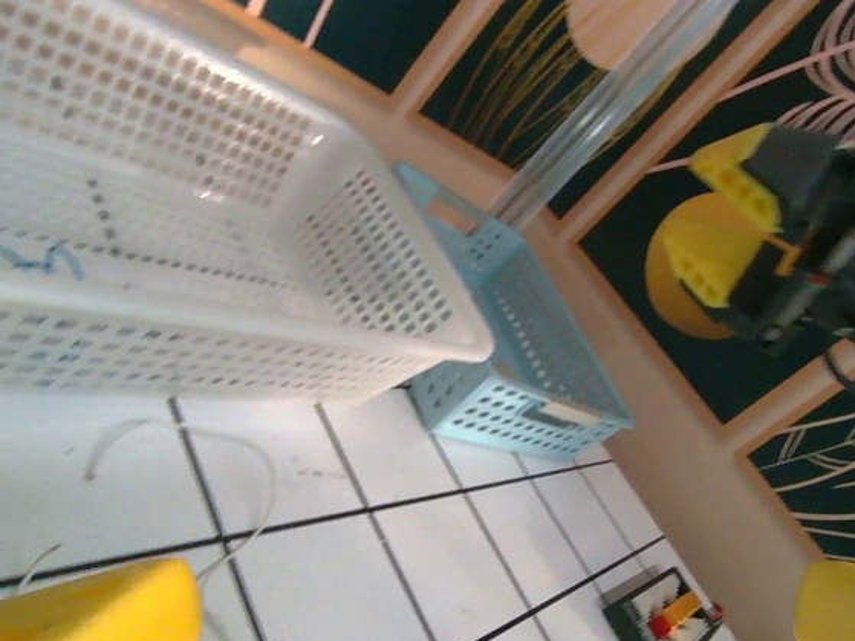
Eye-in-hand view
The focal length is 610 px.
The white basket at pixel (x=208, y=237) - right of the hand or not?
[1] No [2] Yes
1
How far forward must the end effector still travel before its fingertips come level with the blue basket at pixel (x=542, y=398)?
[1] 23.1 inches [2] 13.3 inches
2
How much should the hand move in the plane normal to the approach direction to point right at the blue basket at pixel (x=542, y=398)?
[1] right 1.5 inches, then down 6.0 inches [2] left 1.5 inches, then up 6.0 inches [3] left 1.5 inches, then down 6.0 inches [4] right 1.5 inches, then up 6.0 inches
1
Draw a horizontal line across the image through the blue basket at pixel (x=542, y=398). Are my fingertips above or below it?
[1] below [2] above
1
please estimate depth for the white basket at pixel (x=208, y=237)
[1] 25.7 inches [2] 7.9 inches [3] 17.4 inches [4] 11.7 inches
3
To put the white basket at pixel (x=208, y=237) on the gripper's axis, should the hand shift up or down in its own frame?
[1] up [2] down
2
